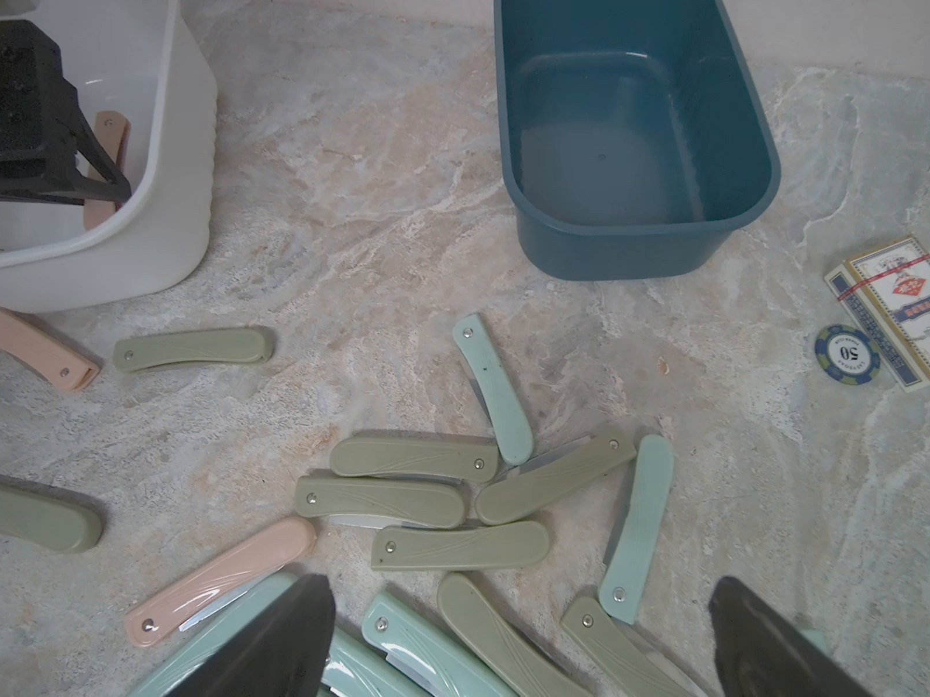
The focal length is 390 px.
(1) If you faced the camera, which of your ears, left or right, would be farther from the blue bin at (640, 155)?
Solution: right
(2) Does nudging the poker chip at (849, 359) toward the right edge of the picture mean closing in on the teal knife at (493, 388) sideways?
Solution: no
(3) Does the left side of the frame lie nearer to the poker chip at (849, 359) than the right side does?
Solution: no
